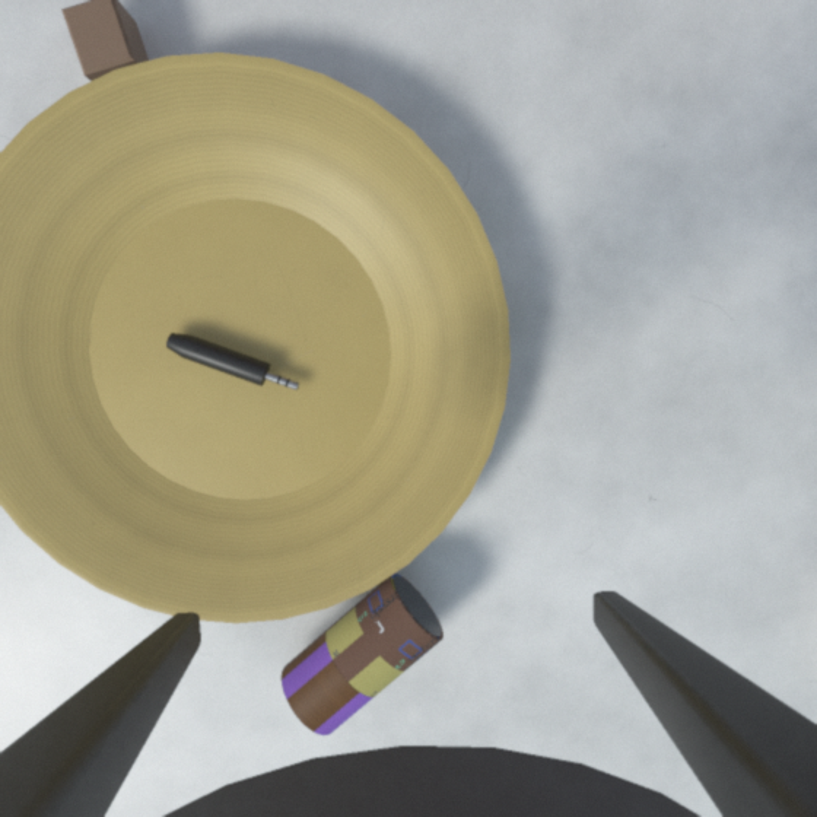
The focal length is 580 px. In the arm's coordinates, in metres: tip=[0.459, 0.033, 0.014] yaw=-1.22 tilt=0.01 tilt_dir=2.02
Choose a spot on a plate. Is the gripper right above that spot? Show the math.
Plate: at (272, 273)
Where the gripper would land: (397, 521)
Error right in the picture ~ -0.046 m
Error up in the picture ~ 0.101 m
Picture right, in the arm's axes = (cos(yaw), sin(yaw)) = (cos(-1.22), sin(-1.22)) = (0.344, -0.939)
Picture up, in the arm's axes = (-sin(yaw), cos(yaw)) = (0.939, 0.344)
Move = error right * picture right + error up * picture up = -0.046 * (0.344, -0.939) + 0.101 * (0.939, 0.344) = (0.079, 0.078) m
Target = tip + move = (0.459, 0.033) + (0.079, 0.078) = (0.538, 0.111) m
Length of the move = sqrt(0.079**2 + 0.078**2) = 0.111 m
Lined up (within 0.02 m)? 0.111 >= 0.02, so no
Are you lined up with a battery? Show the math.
Battery: at (361, 655)
Where the gripper would land: (397, 521)
Error right in the picture ~ -0.016 m
Error up in the picture ~ -0.047 m
Picture right, in the arm's axes = (cos(yaw), sin(yaw)) = (cos(-1.22), sin(-1.22)) = (0.344, -0.939)
Picture up, in the arm's axes = (-sin(yaw), cos(yaw)) = (0.939, 0.344)
Move = error right * picture right + error up * picture up = -0.016 * (0.344, -0.939) + (-0.047) * (0.939, 0.344) = (-0.050, -0.001) m
Target = tip + move = (0.459, 0.033) + (-0.050, -0.001) = (0.409, 0.032) m
Length of the move = sqrt((-0.050)**2 + (-0.001)**2) = 0.050 m
Lined up (within 0.02 m)? 0.050 >= 0.02, so no
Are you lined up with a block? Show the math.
Block: at (104, 37)
Where the gripper would land: (397, 521)
Error right in the picture ~ -0.097 m
Error up in the picture ~ 0.181 m
Picture right, in the arm's axes = (cos(yaw), sin(yaw)) = (cos(-1.22), sin(-1.22)) = (0.344, -0.939)
Picture up, in the arm's axes = (-sin(yaw), cos(yaw)) = (0.939, 0.344)
Move = error right * picture right + error up * picture up = -0.097 * (0.344, -0.939) + 0.181 * (0.939, 0.344) = (0.137, 0.153) m
Target = tip + move = (0.459, 0.033) + (0.137, 0.153) = (0.596, 0.186) m
Length of the move = sqrt(0.137**2 + 0.153**2) = 0.205 m
Lined up (within 0.02 m)? 0.205 >= 0.02, so no
